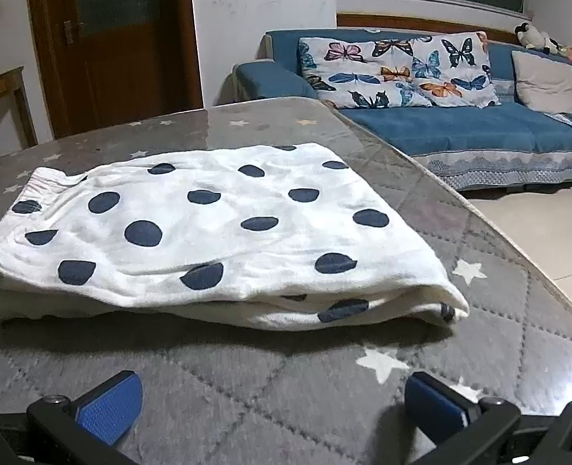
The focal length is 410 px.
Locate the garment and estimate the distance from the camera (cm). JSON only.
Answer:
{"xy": [208, 237], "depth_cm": 21.0}

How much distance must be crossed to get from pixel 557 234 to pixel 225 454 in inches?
72.82

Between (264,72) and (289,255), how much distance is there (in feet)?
5.130

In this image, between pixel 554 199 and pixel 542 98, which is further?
pixel 542 98

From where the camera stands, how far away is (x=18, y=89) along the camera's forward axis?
176.1 centimetres

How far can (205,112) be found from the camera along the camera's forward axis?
22.20 inches

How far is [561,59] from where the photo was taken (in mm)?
2223

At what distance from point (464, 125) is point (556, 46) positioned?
1.579 m

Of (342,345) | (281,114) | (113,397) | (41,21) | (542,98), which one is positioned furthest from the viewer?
(542,98)

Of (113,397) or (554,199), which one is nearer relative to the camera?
(113,397)

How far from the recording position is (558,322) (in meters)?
0.182

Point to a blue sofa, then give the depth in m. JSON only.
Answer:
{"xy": [466, 128], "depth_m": 1.630}

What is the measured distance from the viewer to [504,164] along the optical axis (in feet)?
5.498

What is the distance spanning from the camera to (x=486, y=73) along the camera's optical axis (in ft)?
6.865

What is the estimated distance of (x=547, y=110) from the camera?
2.060 metres

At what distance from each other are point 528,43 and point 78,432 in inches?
124.12

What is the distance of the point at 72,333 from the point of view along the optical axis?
7.40 inches

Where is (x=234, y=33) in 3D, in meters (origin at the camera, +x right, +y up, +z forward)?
(-0.262, 1.069, 1.978)

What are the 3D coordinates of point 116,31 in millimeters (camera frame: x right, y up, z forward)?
(-956, 1187, 2005)
